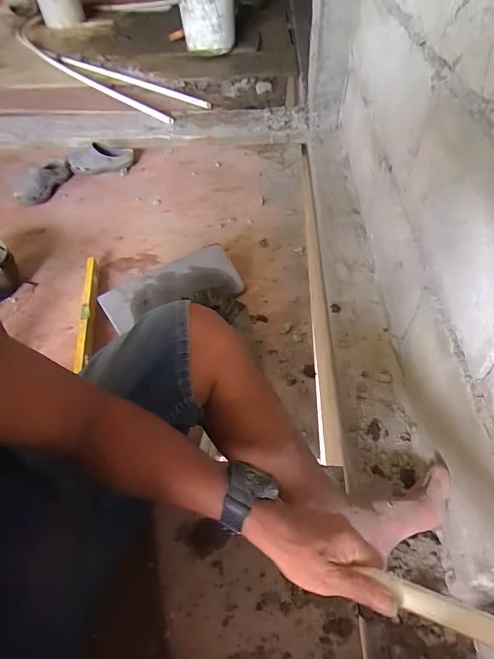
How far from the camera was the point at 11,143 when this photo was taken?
1629 mm

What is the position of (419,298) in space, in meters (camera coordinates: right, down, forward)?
(0.293, -0.053, 0.655)

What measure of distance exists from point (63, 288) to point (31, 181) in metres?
0.498

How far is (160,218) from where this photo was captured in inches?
48.97

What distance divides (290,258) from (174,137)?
2.798 ft

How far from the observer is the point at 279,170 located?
1.398m

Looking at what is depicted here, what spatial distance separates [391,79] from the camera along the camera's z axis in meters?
0.878

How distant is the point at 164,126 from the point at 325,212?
867mm

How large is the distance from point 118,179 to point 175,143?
288 mm

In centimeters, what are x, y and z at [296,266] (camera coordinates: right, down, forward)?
(13.5, -17.2, 105.5)

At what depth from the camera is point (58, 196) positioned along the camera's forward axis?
136.0 centimetres

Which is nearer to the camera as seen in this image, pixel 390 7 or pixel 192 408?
pixel 192 408

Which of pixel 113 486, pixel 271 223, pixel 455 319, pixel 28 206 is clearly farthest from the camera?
pixel 28 206

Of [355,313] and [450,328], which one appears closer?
[450,328]

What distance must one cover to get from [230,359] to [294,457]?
162mm

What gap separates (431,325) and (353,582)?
41.4 centimetres

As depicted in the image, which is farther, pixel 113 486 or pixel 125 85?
pixel 125 85

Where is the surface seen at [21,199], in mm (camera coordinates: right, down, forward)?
(-762, -439, 1306)

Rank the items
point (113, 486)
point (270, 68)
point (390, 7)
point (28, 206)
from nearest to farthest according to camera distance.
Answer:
point (113, 486) → point (390, 7) → point (28, 206) → point (270, 68)

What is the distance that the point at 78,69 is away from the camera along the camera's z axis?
6.787 ft

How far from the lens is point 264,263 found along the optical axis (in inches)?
41.96

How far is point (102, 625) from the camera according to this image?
1.642 feet

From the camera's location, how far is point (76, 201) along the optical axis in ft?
4.482
